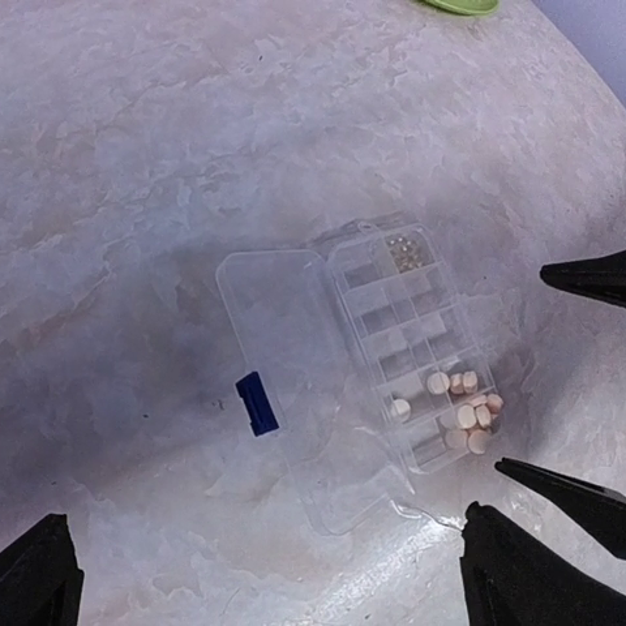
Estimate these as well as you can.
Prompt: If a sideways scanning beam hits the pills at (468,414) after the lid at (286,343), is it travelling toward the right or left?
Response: Right

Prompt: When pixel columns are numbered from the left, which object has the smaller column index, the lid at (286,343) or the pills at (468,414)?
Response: The lid

